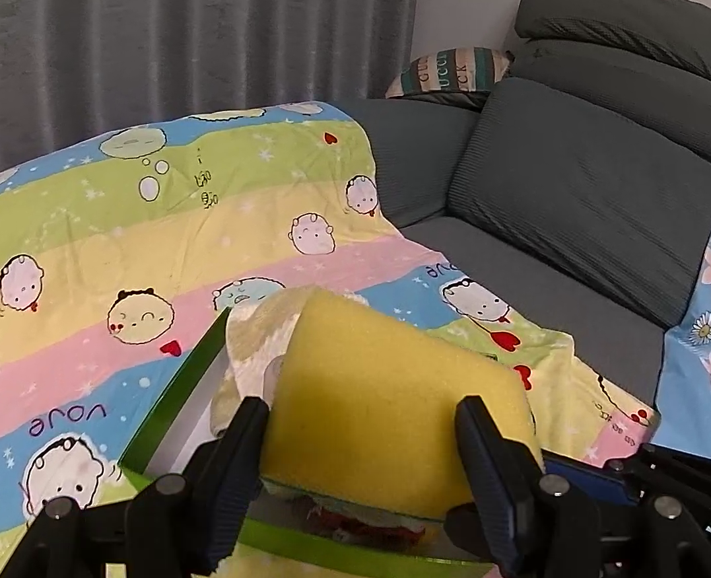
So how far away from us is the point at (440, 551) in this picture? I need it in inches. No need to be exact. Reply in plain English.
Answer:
Roughly 10 in from the viewpoint.
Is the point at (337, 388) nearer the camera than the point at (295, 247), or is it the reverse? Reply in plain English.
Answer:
Looks like the point at (337, 388).
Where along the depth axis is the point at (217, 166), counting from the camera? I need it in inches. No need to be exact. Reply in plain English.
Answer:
The point at (217, 166) sits about 22 in away.
